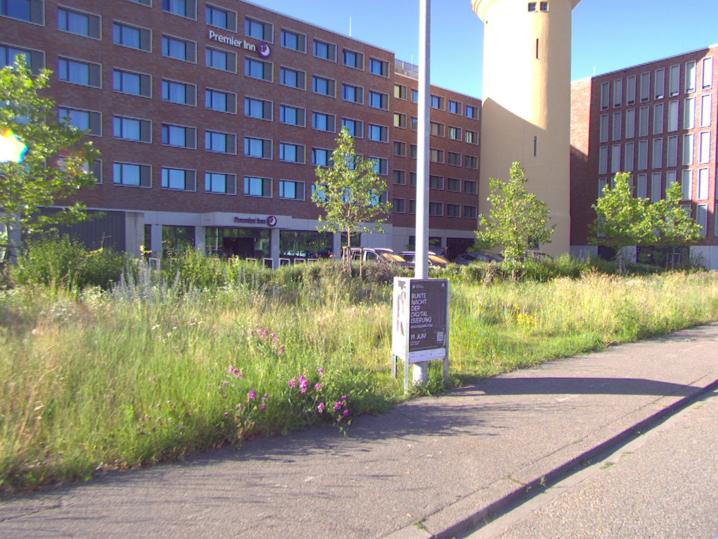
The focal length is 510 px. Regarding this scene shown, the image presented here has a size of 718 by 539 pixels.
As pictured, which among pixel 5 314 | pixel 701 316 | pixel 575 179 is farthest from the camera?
pixel 575 179

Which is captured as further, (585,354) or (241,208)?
(241,208)

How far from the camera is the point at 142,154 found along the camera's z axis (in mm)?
34489

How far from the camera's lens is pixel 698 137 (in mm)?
50857

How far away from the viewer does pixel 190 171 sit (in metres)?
36.8

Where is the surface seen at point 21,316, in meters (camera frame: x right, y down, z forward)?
(-4.65, 0.62, 6.82)

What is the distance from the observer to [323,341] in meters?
8.21

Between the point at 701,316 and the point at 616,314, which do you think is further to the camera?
the point at 701,316

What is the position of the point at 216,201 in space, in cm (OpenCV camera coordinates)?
(-1084, -495, 3813)

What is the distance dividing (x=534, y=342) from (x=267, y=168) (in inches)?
1376

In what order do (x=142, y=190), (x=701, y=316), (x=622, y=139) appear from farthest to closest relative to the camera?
(x=622, y=139), (x=142, y=190), (x=701, y=316)

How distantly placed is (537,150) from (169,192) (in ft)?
109

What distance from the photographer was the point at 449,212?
61975 millimetres

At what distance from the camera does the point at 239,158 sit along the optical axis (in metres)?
39.3

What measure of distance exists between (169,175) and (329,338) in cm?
3190

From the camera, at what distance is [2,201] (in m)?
11.8

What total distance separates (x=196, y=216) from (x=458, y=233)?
35288mm

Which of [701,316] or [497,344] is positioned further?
[701,316]

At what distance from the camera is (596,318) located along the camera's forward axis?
35.3ft

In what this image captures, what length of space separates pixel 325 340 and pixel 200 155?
32375 millimetres

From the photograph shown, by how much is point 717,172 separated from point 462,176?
2516 cm

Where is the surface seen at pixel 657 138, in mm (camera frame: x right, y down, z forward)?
(30411, -12961, 53632)

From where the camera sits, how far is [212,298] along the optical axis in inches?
374
